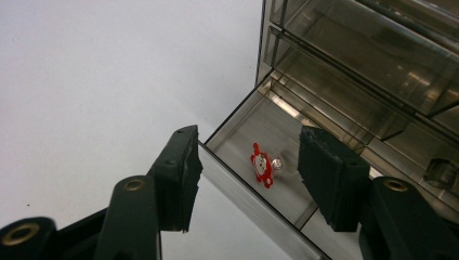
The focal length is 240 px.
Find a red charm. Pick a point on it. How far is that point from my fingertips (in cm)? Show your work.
Where the fingertips would meet: at (247, 147), depth ≈ 11.2 cm
Red charm: at (260, 159), depth ≈ 14.2 cm
Forward = object depth - fingertip depth = 14.2 - 11.2 = 3.0 cm
Right of the fingertips ≈ 1.0 cm
Down from the fingertips ≈ 1.0 cm
Total distance = √(forward² + right² + down²) = √(3.0² + 1.0² + 1.0²) = 3.3 cm
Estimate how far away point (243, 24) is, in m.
0.200
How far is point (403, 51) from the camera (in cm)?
7.7
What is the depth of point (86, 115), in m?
0.184
